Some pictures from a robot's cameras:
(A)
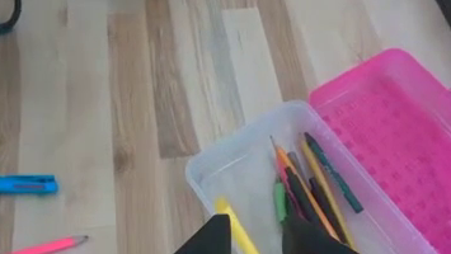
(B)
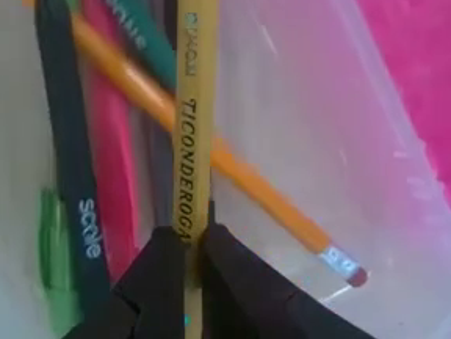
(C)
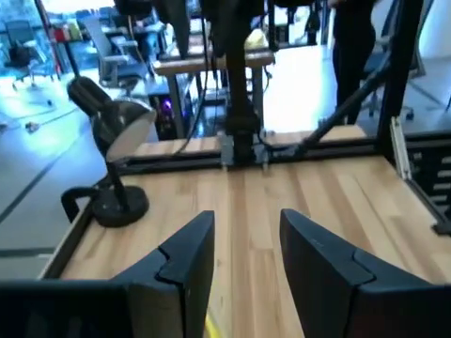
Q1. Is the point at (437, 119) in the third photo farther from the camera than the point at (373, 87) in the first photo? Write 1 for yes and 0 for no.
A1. 1

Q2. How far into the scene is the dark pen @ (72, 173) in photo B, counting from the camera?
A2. around 5.6 inches

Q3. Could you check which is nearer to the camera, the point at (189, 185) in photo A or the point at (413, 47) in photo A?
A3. the point at (189, 185) in photo A

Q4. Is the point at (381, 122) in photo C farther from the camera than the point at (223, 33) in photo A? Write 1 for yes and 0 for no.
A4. 1

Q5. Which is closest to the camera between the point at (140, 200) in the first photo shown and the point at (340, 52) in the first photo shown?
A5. the point at (140, 200) in the first photo shown

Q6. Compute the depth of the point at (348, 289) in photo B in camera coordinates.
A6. around 7.4 inches

